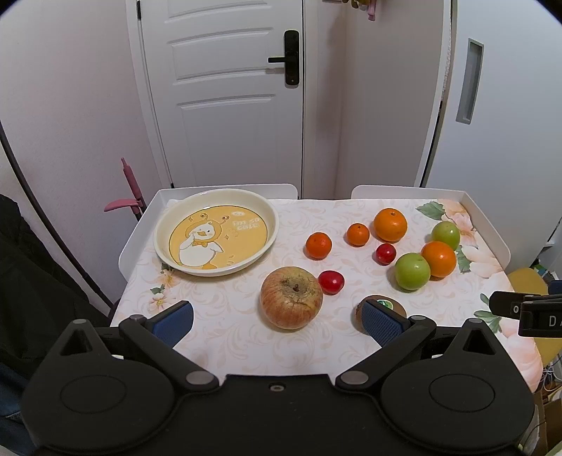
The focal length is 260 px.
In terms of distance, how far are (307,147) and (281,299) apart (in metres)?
1.183

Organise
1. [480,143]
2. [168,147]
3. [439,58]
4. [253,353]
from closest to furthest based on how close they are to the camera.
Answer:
[253,353], [439,58], [480,143], [168,147]

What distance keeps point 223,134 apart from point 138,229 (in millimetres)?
1013

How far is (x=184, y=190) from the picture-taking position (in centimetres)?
47.5

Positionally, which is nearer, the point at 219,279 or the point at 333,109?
the point at 219,279

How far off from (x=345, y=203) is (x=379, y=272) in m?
0.169

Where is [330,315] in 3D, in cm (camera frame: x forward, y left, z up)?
(31.6, -6.6, -9.2)

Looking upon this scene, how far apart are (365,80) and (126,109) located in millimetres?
1044

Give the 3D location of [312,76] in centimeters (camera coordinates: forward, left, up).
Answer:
(102.9, -16.0, 77.6)

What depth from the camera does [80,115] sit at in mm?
664

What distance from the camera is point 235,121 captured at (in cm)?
120.0

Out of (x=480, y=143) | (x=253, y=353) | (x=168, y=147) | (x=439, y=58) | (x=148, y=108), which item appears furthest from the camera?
(x=168, y=147)

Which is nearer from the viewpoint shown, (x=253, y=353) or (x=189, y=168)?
(x=253, y=353)

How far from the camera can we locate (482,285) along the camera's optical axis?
32.8 centimetres

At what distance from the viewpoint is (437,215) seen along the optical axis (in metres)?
0.462

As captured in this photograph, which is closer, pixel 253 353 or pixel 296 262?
pixel 253 353

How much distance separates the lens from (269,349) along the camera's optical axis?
0.935 feet

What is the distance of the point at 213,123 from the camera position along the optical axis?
47.38 inches

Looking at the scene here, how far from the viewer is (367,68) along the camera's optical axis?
2.350 feet

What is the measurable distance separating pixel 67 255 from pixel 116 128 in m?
0.733

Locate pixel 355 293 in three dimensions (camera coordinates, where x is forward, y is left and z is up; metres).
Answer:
(0.339, -0.105, -0.068)

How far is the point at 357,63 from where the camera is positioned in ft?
2.650

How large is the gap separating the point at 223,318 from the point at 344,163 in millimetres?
1099
